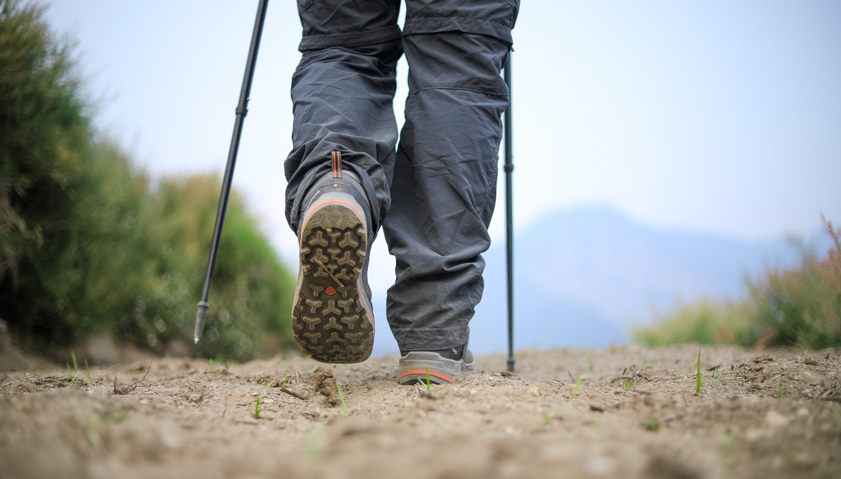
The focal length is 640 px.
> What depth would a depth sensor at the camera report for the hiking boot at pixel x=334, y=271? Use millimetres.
871 mm
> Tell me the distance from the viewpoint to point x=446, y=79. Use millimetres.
1023 mm
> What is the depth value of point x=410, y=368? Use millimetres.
991 mm
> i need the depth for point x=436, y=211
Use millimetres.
1014 mm
